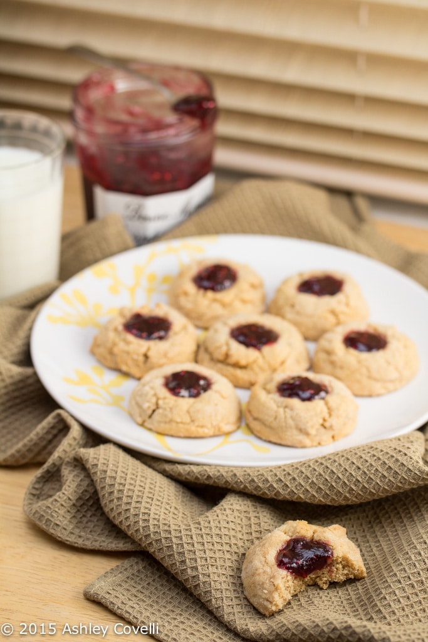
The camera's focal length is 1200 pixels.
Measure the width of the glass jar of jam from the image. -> ~3.1 in.
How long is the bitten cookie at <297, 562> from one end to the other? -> ~2.0 in.
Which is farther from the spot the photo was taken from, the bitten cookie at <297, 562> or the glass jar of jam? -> The glass jar of jam.
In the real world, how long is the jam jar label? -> ~2.6 in.
